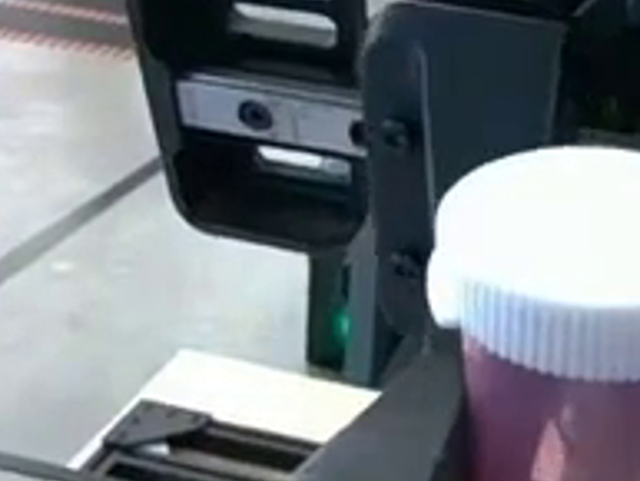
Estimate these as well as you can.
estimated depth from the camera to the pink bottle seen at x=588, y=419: 86 millimeters
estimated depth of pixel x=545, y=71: 168 millimeters
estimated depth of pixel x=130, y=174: 3571 millimeters
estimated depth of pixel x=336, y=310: 2204 millimeters
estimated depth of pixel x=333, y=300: 2219 millimeters
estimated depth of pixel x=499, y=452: 91 millimeters
